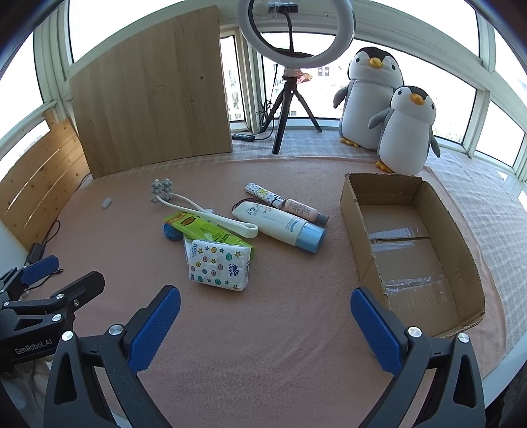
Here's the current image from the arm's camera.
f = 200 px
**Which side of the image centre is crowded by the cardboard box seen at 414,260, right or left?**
right

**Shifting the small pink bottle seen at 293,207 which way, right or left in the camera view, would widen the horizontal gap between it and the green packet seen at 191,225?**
right

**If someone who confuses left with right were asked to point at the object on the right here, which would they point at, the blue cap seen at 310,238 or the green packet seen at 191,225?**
the green packet

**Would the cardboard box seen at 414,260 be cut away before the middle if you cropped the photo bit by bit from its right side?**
yes

